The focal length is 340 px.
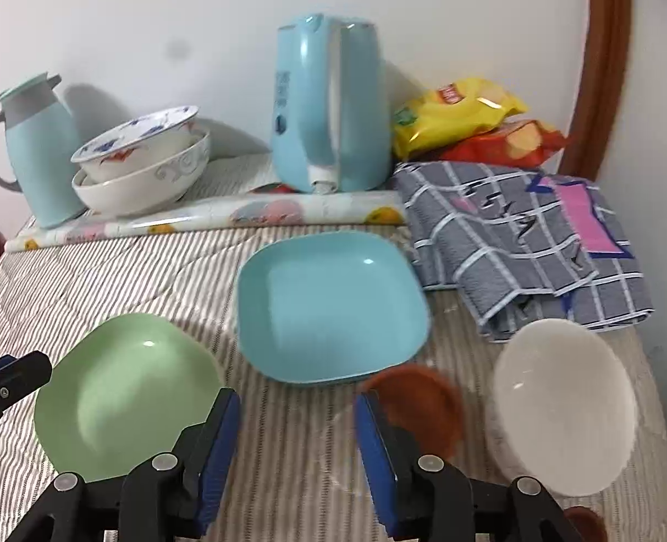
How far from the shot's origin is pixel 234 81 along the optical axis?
0.424 m

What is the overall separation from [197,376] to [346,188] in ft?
0.827

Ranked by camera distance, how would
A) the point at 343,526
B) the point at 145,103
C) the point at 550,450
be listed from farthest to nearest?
the point at 145,103 → the point at 550,450 → the point at 343,526

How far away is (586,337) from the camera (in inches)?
7.71

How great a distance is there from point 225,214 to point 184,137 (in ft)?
0.406

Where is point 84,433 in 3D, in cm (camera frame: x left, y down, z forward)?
(19.1, 12.1, 18.6)

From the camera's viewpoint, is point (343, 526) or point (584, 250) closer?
point (343, 526)

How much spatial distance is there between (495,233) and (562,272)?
0.264 feet

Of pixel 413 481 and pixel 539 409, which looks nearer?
pixel 413 481

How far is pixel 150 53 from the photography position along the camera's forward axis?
14.63 inches

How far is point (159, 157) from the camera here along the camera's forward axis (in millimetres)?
342

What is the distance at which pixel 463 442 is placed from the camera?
0.204 meters

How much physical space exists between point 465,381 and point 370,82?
30.1cm

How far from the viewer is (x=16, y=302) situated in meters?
0.300

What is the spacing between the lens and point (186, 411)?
210 mm

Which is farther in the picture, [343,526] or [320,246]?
[320,246]

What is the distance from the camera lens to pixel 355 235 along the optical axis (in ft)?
1.012

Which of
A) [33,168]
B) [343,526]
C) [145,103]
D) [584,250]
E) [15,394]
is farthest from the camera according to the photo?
[145,103]

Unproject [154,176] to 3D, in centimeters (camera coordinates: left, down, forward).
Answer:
(19.2, -11.0, 32.7)

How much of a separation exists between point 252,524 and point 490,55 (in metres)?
0.609

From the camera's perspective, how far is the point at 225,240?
35.0cm

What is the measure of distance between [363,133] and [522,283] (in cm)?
22.3

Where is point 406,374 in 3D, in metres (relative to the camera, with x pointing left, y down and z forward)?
(-0.049, 0.067, 0.212)
